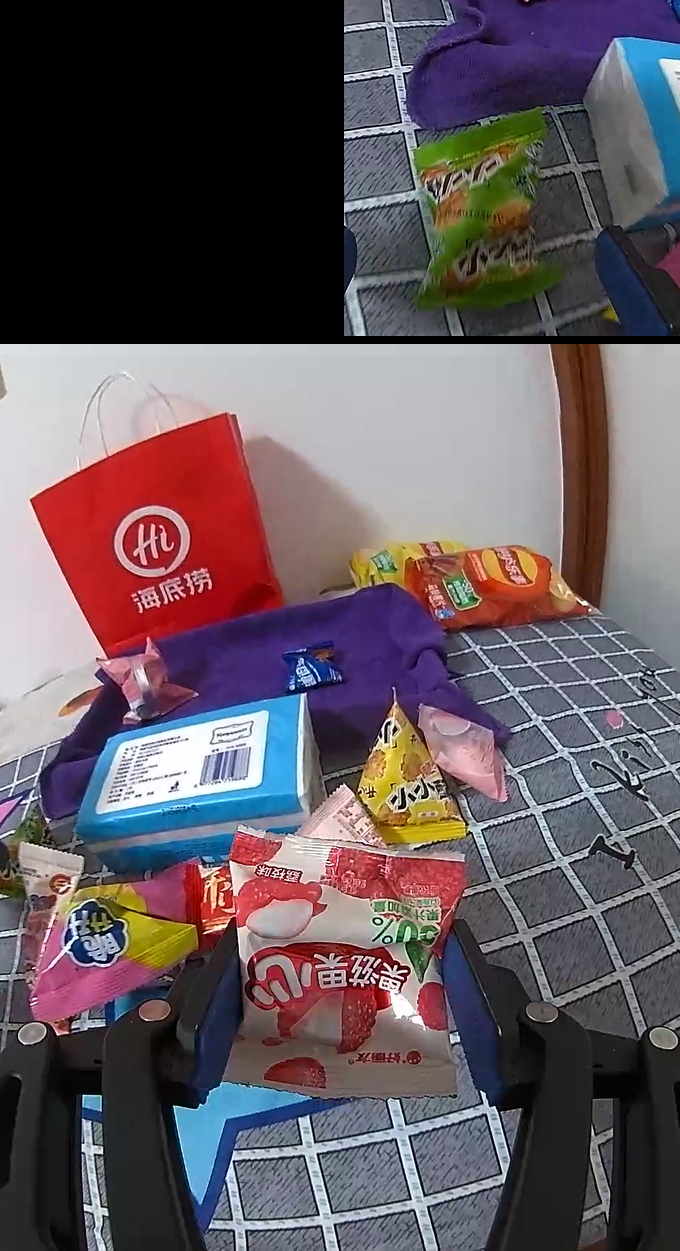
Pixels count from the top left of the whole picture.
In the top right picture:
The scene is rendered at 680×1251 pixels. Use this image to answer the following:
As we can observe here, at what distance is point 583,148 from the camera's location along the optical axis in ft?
0.70

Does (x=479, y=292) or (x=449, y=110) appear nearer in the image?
(x=479, y=292)

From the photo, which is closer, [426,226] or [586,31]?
[426,226]

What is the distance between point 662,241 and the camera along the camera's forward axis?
0.20 m

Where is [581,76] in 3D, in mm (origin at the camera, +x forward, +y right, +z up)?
(207, 41, 52)

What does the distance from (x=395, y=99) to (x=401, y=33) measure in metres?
0.05

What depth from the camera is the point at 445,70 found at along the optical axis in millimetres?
179

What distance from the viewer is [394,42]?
0.21 meters

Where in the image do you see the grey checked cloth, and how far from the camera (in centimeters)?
(375, 196), 17.2 centimeters

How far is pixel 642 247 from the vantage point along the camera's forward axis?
0.628 ft

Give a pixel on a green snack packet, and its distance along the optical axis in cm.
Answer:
[483,208], 13.6 cm

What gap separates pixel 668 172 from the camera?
152mm

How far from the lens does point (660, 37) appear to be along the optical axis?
0.897 feet

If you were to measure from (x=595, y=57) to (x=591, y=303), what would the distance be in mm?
132

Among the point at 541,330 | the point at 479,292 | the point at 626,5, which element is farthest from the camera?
the point at 626,5

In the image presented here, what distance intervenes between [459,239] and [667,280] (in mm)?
75

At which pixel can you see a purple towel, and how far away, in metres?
[580,3], 0.269 metres

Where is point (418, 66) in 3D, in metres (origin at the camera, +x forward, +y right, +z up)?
(0.175, -0.046, 0.050)

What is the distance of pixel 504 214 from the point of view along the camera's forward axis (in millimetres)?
136

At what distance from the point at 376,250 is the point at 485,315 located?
0.190 feet
